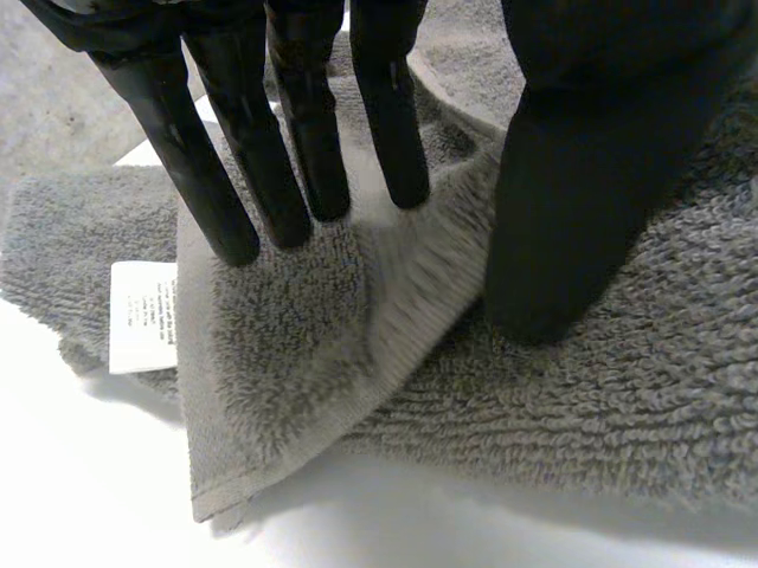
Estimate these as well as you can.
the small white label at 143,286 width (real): 0.022 metres.
